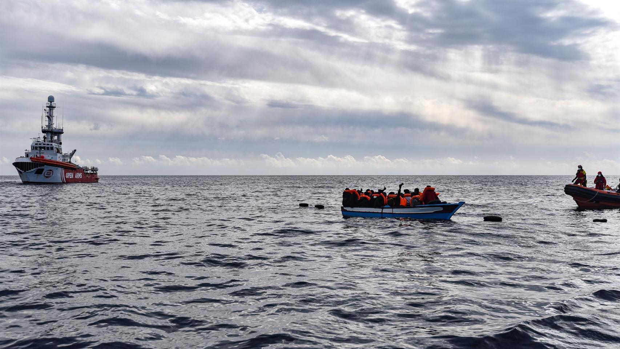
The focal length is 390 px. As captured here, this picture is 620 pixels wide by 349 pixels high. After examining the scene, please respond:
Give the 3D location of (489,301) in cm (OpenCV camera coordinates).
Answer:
(439, 310, 948)

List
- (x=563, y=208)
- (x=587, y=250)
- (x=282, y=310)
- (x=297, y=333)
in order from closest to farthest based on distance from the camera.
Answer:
(x=297, y=333) < (x=282, y=310) < (x=587, y=250) < (x=563, y=208)

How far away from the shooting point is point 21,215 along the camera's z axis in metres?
29.5

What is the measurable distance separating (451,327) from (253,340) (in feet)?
12.9

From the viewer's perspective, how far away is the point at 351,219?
2838cm

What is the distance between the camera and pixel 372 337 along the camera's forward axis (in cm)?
727

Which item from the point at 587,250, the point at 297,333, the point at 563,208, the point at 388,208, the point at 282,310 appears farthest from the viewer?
the point at 563,208

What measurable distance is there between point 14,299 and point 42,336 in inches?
124

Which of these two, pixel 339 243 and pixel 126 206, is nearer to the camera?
pixel 339 243

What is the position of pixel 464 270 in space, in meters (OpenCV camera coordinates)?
(5.11, 3.17, 12.82)

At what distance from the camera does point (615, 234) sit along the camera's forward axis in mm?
21062

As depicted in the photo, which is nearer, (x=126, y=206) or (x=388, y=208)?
(x=388, y=208)

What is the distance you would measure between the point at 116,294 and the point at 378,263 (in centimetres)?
841

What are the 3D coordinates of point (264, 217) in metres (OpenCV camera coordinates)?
(-3.69, 3.42, 31.09)

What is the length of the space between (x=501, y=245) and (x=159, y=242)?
16037 millimetres

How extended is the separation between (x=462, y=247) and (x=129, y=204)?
3885 centimetres

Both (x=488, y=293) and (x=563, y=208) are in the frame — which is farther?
(x=563, y=208)

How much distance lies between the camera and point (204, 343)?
23.1 feet

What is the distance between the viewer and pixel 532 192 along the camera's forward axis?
7156 cm

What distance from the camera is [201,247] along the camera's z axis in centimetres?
1720

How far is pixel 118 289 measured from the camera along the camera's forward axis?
10492 millimetres

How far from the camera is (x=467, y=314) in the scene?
8531 millimetres

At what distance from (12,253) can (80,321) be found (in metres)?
9.71
